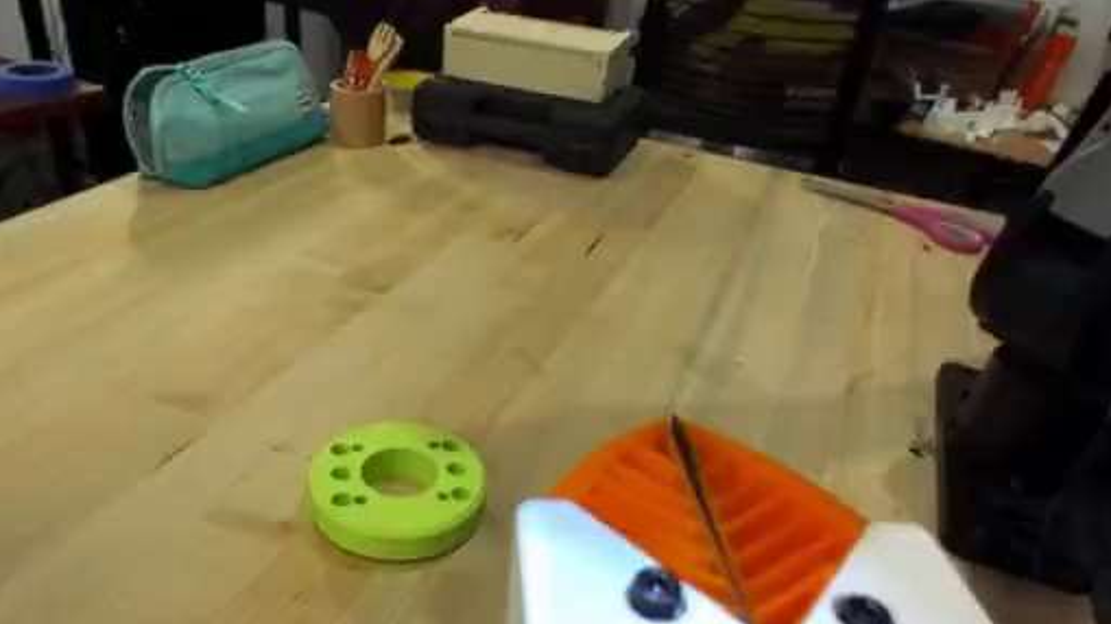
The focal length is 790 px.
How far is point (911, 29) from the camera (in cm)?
181.6
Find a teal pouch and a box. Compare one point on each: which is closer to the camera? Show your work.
Teal pouch: pixel (228, 108), depth ~ 75.8 cm
Box: pixel (542, 53), depth ~ 85.3 cm
Compare the depths: 75.8 < 85.3
Closer to the camera: teal pouch
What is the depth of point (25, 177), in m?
2.486
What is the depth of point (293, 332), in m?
0.538
